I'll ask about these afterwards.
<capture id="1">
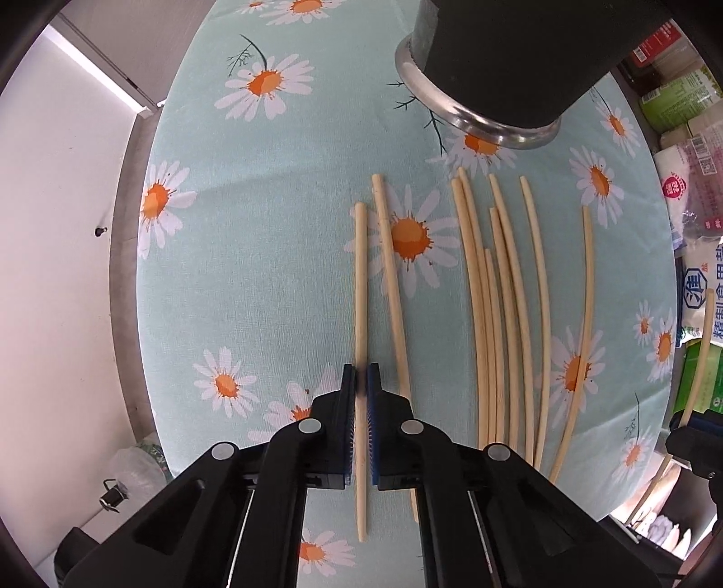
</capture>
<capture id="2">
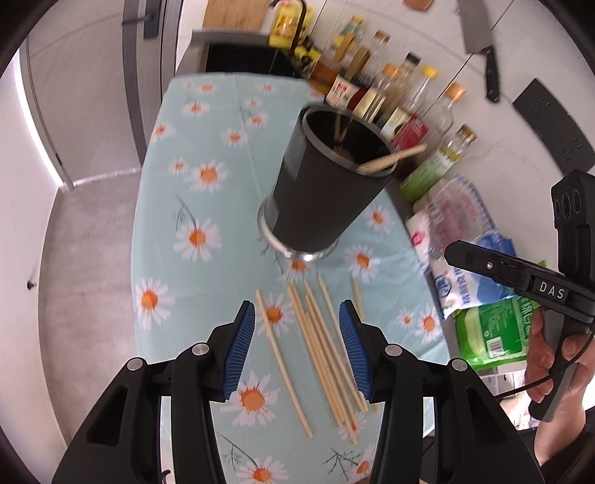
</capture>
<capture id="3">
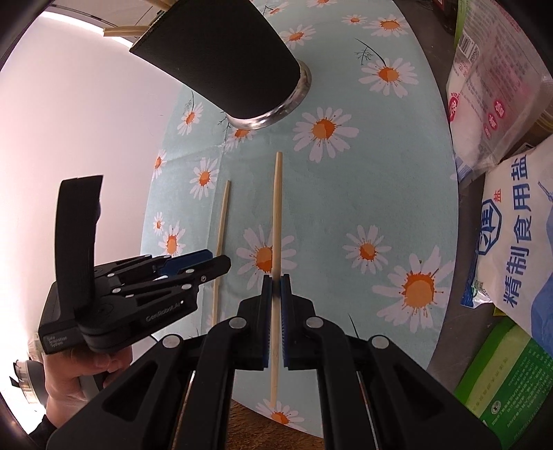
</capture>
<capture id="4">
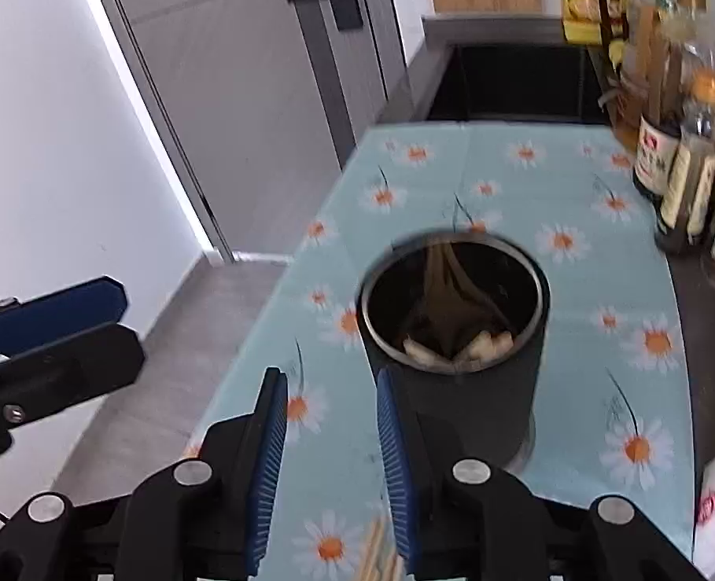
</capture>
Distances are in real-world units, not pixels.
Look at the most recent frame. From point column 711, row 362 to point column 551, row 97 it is 0.827m.
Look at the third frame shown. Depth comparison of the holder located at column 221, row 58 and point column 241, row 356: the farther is the holder located at column 221, row 58.
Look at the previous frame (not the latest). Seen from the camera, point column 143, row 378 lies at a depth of 0.048m.
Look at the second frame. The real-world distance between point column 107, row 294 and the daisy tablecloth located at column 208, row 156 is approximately 1.093m.
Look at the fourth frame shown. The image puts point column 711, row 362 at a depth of 0.346m.
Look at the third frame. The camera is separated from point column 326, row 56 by 0.183m.
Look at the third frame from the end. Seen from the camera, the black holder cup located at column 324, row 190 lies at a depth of 0.194m.
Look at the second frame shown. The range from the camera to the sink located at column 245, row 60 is 0.721m.
